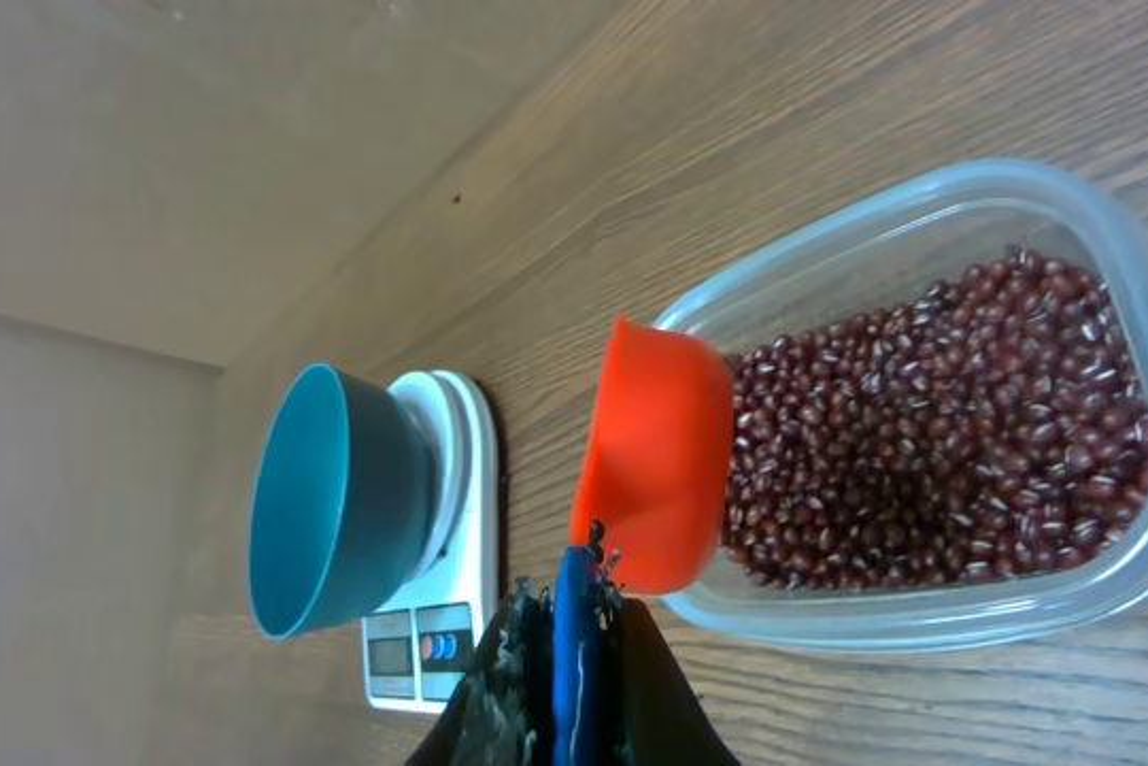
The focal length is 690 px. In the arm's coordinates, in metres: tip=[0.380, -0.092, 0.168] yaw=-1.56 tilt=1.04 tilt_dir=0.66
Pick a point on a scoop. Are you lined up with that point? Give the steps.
Scoop: at (664, 452)
Where the gripper would land, going straight down: (917, 626)
Gap right in the image ≈ -0.021 m
Gap up in the image ≈ 0.035 m
Image right, in the arm's axes = (cos(yaw), sin(yaw)) = (cos(-1.56), sin(-1.56)) = (0.011, -1.000)
Image up, in the arm's axes = (-sin(yaw), cos(yaw)) = (1.000, 0.011)
Move = gap right * image right + gap up * image up = -0.021 * (0.011, -1.000) + 0.035 * (1.000, 0.011) = (0.035, 0.021) m
Goal = tip + move = (0.380, -0.092) + (0.035, 0.021) = (0.415, -0.071) m
Length of the move = sqrt(0.035^2 + 0.021^2) = 0.041 m
Lined up (within 0.02 m)? 0.041 >= 0.02, so no
